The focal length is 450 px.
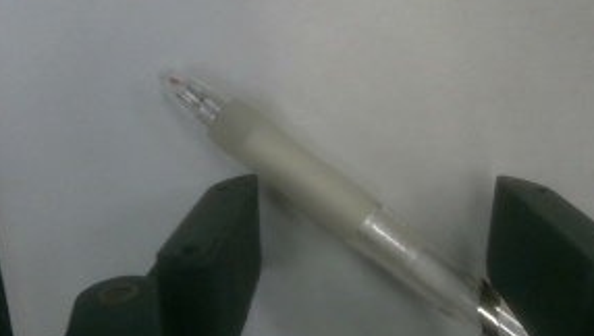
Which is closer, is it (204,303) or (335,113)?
(204,303)

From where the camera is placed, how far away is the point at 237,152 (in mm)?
97

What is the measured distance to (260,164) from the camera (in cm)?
9.2

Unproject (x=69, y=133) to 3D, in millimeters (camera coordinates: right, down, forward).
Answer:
(-52, -8, 108)

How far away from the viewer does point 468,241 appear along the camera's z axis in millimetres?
99

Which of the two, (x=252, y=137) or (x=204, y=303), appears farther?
(x=252, y=137)

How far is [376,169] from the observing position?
0.105 metres

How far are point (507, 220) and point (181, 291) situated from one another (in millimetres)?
57

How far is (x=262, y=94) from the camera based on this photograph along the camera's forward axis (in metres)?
0.106

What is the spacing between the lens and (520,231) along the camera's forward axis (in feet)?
0.247

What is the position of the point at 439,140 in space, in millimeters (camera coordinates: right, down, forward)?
(34, -7, 104)

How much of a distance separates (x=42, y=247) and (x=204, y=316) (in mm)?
66

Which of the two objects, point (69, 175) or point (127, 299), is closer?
point (127, 299)

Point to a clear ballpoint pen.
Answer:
(352,210)

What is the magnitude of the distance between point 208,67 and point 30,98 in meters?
0.042

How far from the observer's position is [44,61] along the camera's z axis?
4.26 inches

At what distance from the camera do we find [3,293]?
0.112m

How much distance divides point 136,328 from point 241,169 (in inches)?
1.81
